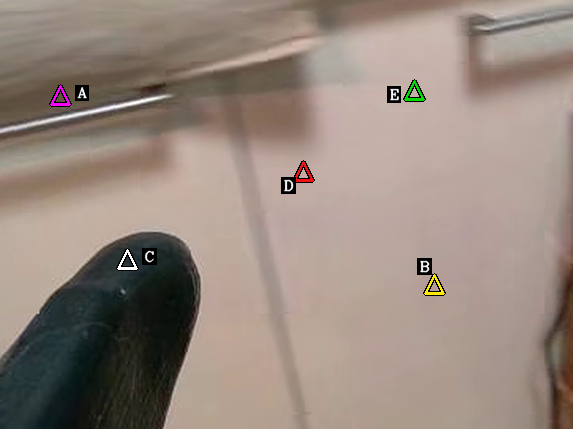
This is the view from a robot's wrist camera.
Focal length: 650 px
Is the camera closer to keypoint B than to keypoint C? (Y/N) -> N.
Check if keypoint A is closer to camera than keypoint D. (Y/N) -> Y.
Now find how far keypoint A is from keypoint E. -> 25.9 cm.
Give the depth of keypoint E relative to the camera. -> 50.1 cm.
